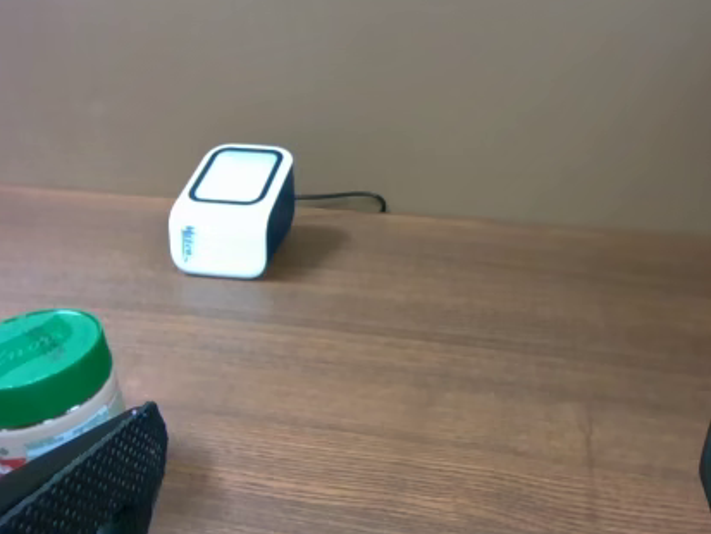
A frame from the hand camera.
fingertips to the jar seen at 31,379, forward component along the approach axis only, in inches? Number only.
5.0

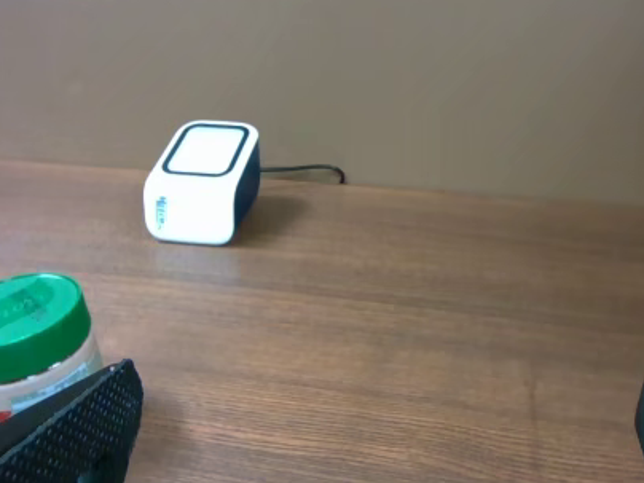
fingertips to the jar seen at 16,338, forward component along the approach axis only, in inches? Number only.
5.0

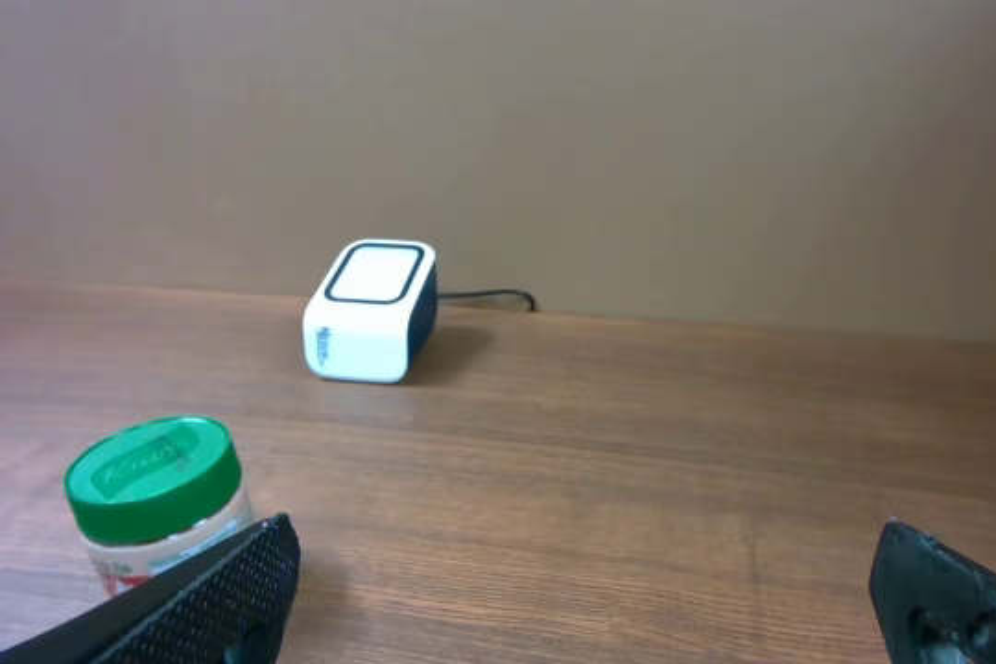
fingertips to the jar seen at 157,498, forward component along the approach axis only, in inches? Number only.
4.9

